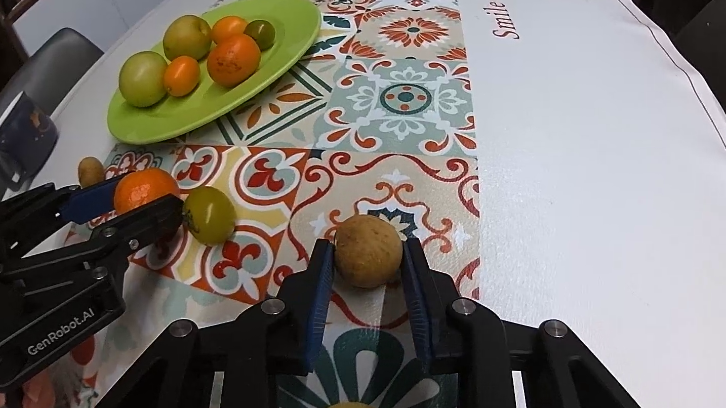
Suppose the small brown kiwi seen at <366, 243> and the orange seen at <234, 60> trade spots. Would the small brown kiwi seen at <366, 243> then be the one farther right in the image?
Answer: no
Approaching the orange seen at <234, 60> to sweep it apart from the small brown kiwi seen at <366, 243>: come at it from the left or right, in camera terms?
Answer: right
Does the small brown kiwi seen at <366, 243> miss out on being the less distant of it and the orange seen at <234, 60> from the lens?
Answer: no
